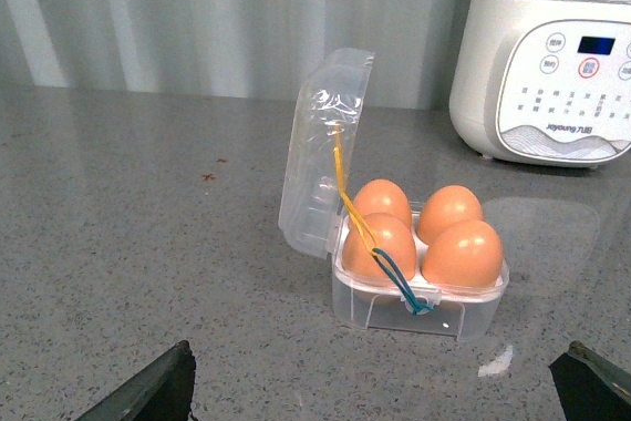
The off-center distance of the box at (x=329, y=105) from the gripper centerline is one centimetre left.
The gap from the gripper tips to the egg at (x=452, y=205) is around nineteen centimetres.
Along where the gripper points, the separation between its tips and the box is twelve centimetres.
